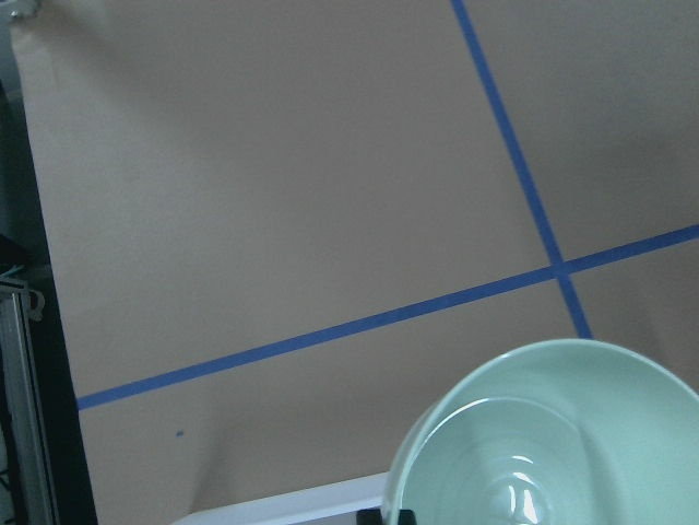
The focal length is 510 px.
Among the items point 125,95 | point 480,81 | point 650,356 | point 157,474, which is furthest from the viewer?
point 125,95

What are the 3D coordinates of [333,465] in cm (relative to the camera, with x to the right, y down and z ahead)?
(-1.2, 15.0, 38.1)

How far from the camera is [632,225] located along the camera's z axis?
38.6 cm

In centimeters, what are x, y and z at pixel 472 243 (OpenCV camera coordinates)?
(9.6, -1.7, 39.7)

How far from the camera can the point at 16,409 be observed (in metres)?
1.159

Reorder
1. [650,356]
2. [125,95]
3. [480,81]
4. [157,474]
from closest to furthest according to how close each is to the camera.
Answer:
[650,356], [157,474], [480,81], [125,95]

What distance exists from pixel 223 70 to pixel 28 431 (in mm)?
1082

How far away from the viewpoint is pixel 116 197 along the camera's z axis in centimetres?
43.6

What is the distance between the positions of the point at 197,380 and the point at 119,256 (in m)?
0.125

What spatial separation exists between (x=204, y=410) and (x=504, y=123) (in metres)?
0.330

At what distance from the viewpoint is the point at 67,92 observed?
1.509 feet

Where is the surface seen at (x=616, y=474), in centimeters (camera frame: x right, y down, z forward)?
(10.5, 8.2, 19.9)

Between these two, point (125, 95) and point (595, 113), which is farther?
point (125, 95)

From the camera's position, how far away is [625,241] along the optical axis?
15.16 inches

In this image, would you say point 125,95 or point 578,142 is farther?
point 125,95

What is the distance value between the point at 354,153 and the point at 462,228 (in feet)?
0.353

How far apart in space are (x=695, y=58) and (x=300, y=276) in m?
0.360

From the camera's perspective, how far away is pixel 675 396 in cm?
18.6

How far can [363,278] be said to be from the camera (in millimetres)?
402

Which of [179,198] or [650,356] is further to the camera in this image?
[179,198]

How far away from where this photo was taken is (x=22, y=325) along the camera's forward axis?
122.0cm

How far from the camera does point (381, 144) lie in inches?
16.50

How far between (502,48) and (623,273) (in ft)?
0.677
